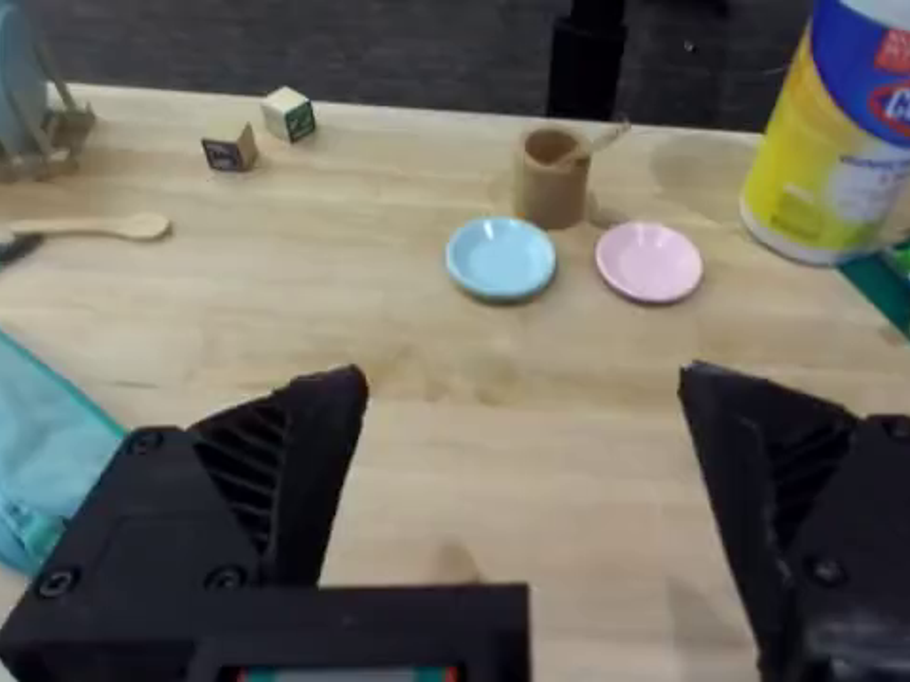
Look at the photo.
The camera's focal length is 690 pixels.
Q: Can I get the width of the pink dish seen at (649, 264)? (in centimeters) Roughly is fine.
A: around 8 cm
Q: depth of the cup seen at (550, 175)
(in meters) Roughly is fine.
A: around 0.50 m
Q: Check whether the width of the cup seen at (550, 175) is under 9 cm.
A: yes
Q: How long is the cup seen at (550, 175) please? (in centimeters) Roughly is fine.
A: around 8 cm
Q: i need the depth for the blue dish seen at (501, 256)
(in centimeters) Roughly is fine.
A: around 51 cm
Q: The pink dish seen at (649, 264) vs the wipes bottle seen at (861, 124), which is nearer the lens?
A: the wipes bottle
